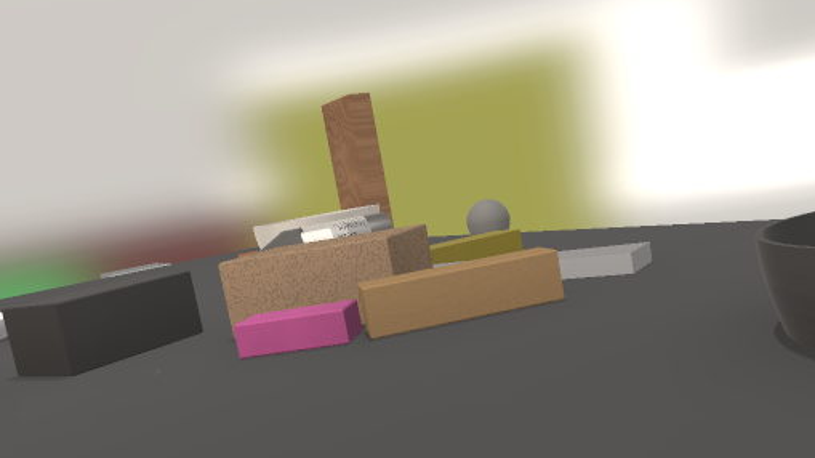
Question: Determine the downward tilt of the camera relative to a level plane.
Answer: roughly 3 degrees

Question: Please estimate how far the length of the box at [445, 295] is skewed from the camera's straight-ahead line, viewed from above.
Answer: roughly 82 degrees

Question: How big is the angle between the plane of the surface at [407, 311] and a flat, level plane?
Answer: roughly 90 degrees

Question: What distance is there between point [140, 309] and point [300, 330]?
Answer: roughly 13 cm

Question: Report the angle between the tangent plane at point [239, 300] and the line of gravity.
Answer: roughly 0 degrees

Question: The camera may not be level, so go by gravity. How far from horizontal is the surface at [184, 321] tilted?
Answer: roughly 90 degrees

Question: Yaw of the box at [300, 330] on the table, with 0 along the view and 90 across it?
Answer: roughly 79 degrees

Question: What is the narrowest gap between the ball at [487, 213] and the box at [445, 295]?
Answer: roughly 29 cm

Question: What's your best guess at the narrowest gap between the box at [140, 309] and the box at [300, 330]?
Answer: roughly 9 cm

